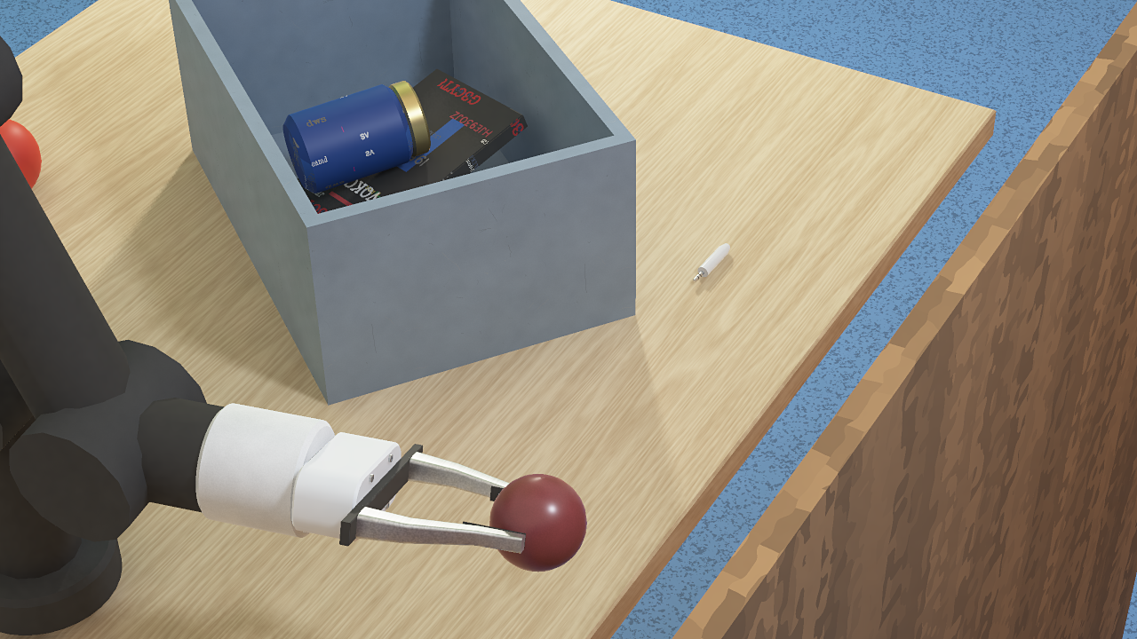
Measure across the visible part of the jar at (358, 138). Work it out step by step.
Physical size ≈ 6.4 cm
Opposite edges: (344, 97), (370, 174)
Apparent size = √((370 - 344)² + (174 - 97)²) = 81 px
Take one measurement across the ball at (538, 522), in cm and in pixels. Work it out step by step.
Physical size ≈ 5.6 cm
Opposite edges: (523, 476), (554, 568)
Apparent size = √((554 - 523)² + (568 - 476)²) = 97 px
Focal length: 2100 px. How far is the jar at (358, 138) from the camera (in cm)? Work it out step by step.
Depth = focal length × physical size / apparent size = 2100 × 6.4 / 81 = 165.9 cm
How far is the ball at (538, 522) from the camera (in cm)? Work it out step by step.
Depth = focal length × physical size / apparent size = 2100 × 5.6 / 97 = 121.2 cm
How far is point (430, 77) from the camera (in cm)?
178.3
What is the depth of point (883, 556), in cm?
120.0
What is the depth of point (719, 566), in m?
2.451
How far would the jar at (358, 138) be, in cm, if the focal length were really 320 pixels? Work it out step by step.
Depth = focal length × physical size / apparent size = 320 × 6.4 / 81 = 25.3 cm
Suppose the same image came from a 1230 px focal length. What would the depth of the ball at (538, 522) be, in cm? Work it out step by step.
Depth = focal length × physical size / apparent size = 1230 × 5.6 / 97 = 71.0 cm
